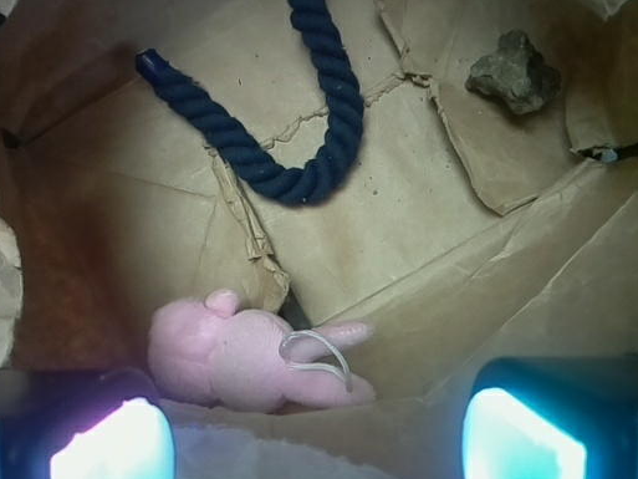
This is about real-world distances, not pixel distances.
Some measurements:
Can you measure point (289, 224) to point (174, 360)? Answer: 8.4 cm
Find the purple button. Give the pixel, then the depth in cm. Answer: The camera can't see the purple button from here.
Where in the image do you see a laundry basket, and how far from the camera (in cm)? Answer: I don't see a laundry basket.
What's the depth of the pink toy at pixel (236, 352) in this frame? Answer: 14.4 cm
